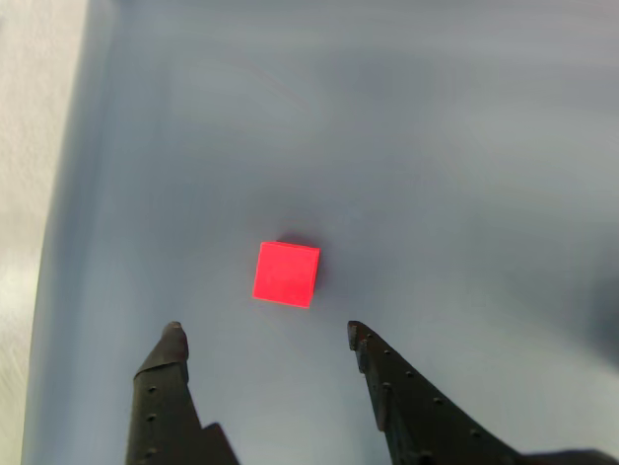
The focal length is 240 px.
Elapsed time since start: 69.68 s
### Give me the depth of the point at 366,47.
That's 17.9 cm.

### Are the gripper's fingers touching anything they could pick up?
No, they are open and not touching any object.

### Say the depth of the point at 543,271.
17.7 cm from the camera.

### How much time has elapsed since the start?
69.68 s

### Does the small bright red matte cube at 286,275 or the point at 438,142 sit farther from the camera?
The more distant is the point at 438,142.

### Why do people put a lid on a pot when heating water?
A lid keeps the heat in, so the water boils sooner.

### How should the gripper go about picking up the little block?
Line the fingers up with two opposite flat sides and close them gently.

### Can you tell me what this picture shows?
Two black gripper fingers reach in over a smooth blue-grey surface with a single red cube on it.

